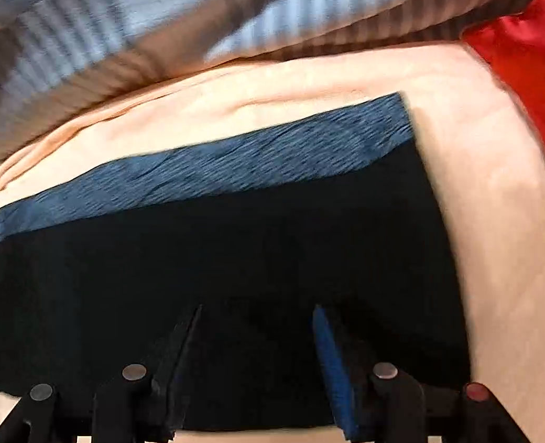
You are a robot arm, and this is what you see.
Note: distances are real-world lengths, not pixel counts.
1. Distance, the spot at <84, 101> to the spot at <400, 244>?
234 mm
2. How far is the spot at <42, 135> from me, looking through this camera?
242 mm
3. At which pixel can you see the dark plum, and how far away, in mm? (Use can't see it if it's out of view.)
can't see it
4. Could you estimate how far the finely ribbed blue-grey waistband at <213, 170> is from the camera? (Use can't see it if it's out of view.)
176 mm
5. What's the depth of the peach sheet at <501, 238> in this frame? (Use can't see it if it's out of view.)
134 mm
